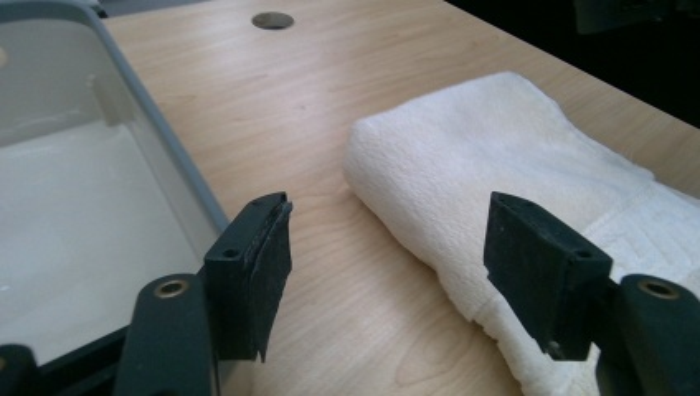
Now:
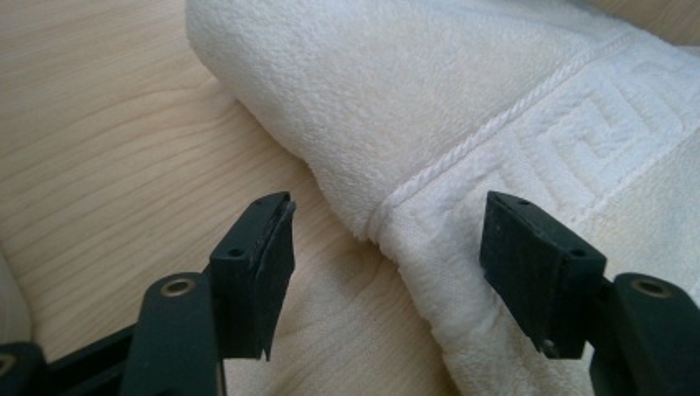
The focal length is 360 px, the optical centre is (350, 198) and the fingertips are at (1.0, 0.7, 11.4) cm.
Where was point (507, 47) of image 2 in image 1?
[567, 200]
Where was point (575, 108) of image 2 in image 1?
[613, 243]
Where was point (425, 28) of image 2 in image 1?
[514, 186]
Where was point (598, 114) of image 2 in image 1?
[630, 248]
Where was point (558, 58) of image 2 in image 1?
[601, 209]
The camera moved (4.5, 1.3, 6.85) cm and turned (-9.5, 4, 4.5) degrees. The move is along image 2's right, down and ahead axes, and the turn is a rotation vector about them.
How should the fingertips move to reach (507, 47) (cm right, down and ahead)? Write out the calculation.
Same point in image 1: (567, 200)
Lens distortion: small
Corrected for the turn = (567, 200) rotated by (9.5, -4, -4.5) degrees = (534, 125)
Shift in y = 125 - 47 = 78 px
Pixels from centre = 125 - 198 = -73 px
Depth = (focal length * move down - pixels from centre * move ahead) / shift = (360 * 1.3 - (-73) * 6.85) / 78 = (468 - (-500.05)) / 78 = 968.05 / 78 = 12.4 cm
Right of the camera = (x - centre x) * depth / focal length = (507 - 350) * 12.4 / 360 = 5.4 cm
Down from the camera = (y - centre y) * depth / focal length = (47 - 198) * 12.4 / 360 = -5.2 cm
From the fingertips = (right, down, depth) - fingertips = (5.4, -5.2, 12.4) - (1.0, 0.7, 11.4) = (4.4, -5.9, 1.0) cm
Would closing now pinch that exact spot? no
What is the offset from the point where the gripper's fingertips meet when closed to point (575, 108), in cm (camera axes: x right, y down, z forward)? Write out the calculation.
Same point in image 1: (613, 243)
Lens distortion: small
Corrected for the turn = (613, 243) rotated by (9.5, -4, -4.5) degrees = (576, 164)
Shift in y = 164 - 108 = 56 px
Pixels from centre = 164 - 198 = -34 px
Depth = (focal length * move down - pixels from centre * move ahead) / shift = (360 * 1.3 - (-34) * 6.85) / 56 = (468 - (-232.9)) / 56 = 700.9 / 56 = 12.5 cm
Right of the camera = (x - centre x) * depth / focal length = (575 - 350) * 12.5 / 360 = 7.8 cm
Down from the camera = (y - centre y) * depth / focal length = (108 - 198) * 12.5 / 360 = -3.1 cm
From the fingertips = (right, down, depth) - fingertips = (7.8, -3.1, 12.5) - (1.0, 0.7, 11.4) = (6.8, -3.8, 1.1) cm
Would closing now pinch that exact spot? no
